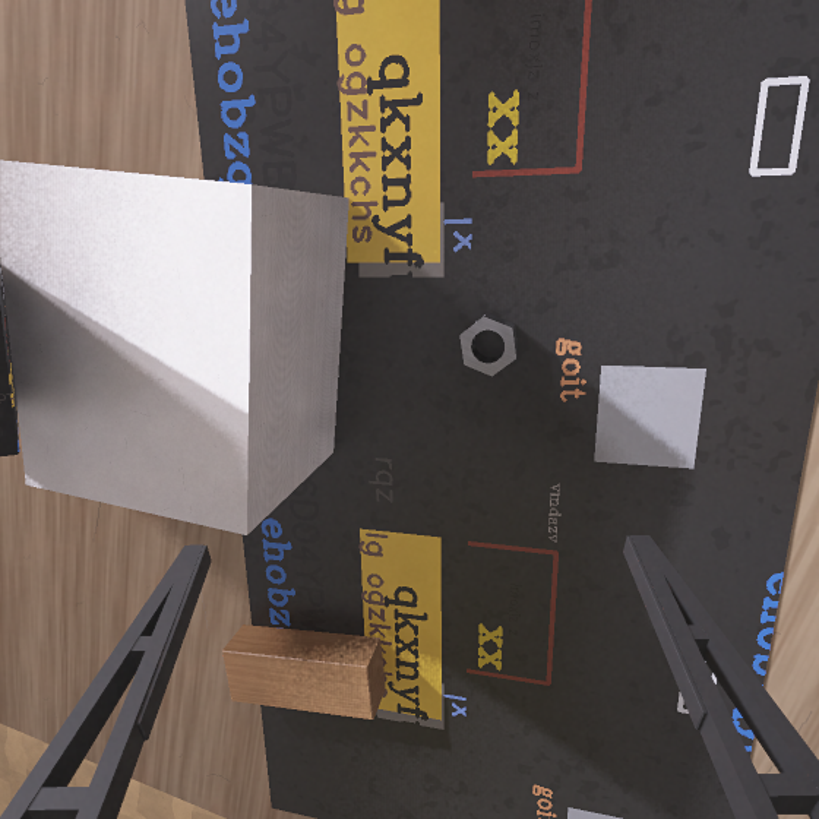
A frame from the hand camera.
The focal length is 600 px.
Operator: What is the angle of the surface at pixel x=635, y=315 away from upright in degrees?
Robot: 90°.
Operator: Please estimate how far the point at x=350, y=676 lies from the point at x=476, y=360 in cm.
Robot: 15.0 cm.
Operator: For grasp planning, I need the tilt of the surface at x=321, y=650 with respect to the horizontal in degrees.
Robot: 90°.
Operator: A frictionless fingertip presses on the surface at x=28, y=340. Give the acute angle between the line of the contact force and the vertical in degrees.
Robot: 0°.
